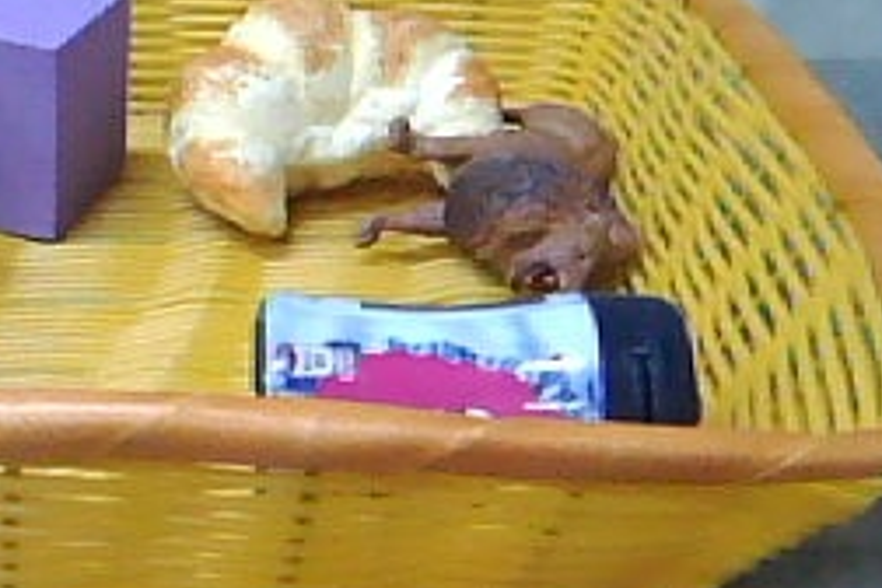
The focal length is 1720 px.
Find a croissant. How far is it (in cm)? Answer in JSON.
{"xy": [285, 110], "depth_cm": 49.3}
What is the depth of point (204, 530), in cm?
26.7
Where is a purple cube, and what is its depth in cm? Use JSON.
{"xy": [19, 50], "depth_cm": 47.0}
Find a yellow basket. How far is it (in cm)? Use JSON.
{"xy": [57, 470], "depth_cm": 25.6}
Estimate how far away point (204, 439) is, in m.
0.249
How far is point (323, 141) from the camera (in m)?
0.500
